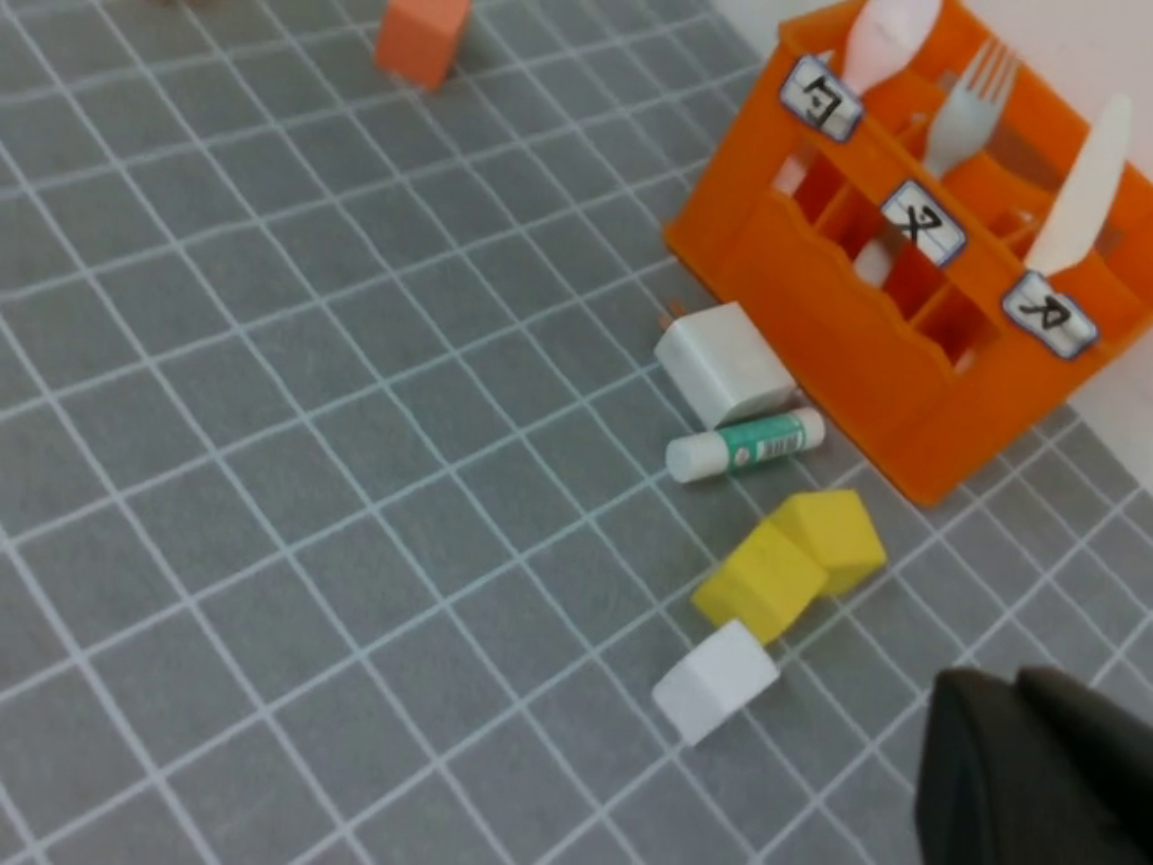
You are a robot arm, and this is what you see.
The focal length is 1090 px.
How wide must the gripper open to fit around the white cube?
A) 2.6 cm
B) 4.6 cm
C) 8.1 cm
A
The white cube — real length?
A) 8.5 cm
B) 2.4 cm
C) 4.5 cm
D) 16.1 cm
C
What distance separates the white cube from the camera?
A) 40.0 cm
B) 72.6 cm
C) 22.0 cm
A
